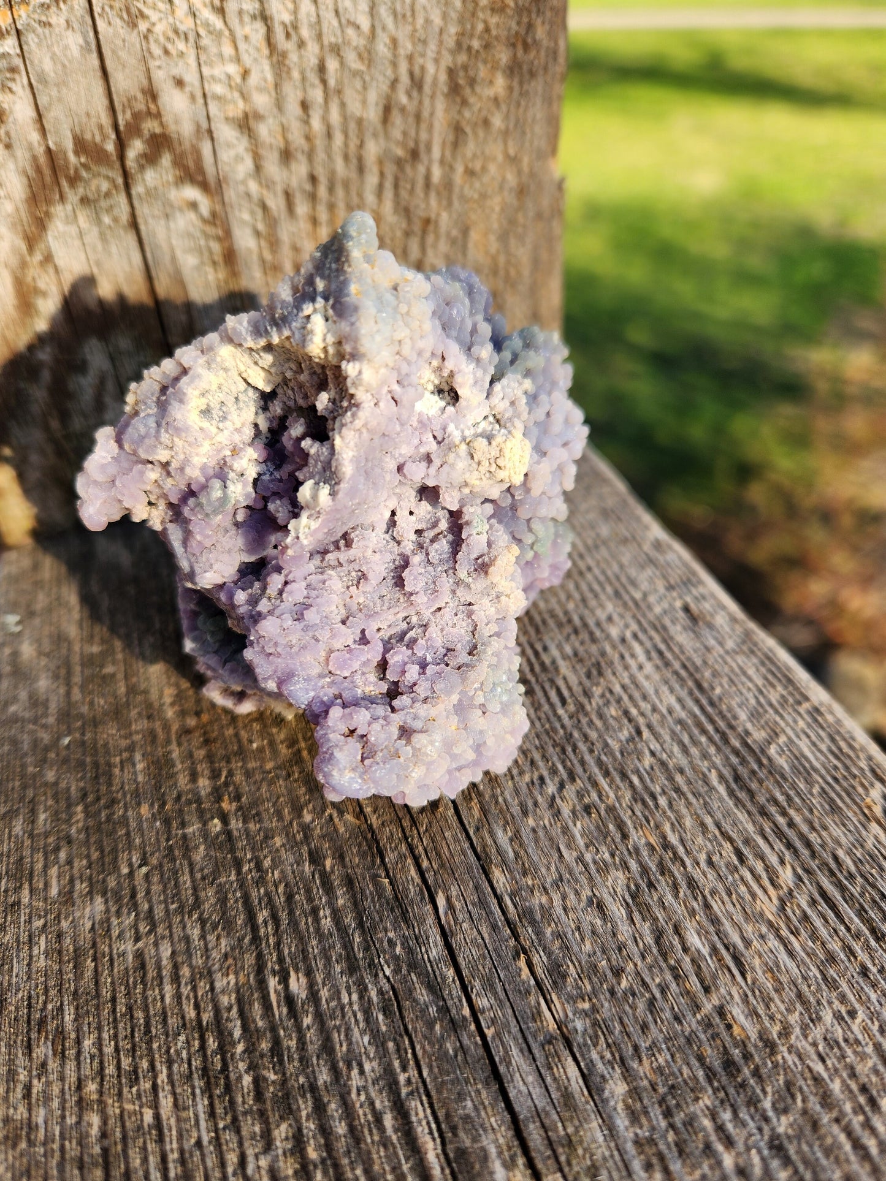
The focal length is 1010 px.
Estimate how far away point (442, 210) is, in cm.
19.4
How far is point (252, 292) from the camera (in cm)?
19.3
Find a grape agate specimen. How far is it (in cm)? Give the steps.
Pixel: (355, 510)
Edges: (308, 260), (417, 803)
Apparent size = √((417 − 308)² + (803 − 260)²) = 554 px
Real size ≈ 8.2 cm
Distance = focal length × real size ÷ apparent size = 1010 × 8.2 ÷ 554 = 14.9 cm
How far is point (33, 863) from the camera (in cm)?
15.0
